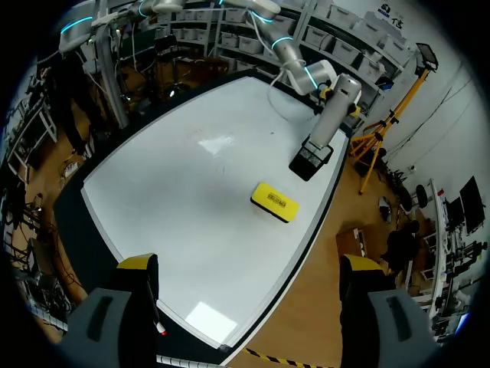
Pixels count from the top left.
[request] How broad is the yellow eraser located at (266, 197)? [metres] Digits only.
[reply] 0.053
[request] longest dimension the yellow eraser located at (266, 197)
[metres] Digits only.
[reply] 0.108
